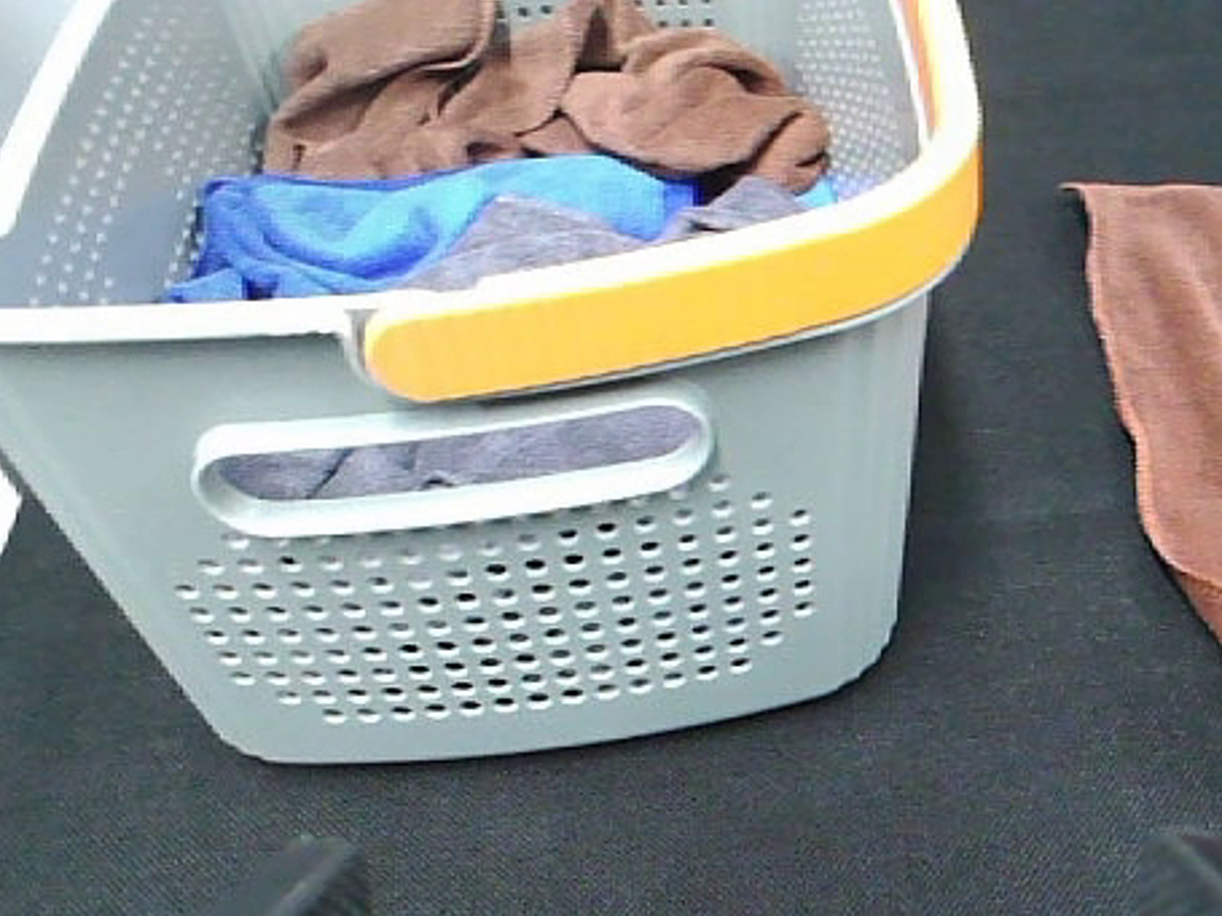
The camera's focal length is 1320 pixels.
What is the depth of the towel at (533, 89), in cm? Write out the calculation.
Real size ≈ 21.0 cm
Edges: (292, 83), (794, 96)
Size in the image = sqrt((794 - 292)^2 + (96 - 83)^2) = 502 px
Depth = focal length * real size / size in the image = 1320 * 21.0 / 502 = 55.2 cm
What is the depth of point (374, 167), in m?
0.545
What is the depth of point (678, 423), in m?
0.332
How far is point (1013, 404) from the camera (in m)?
0.521
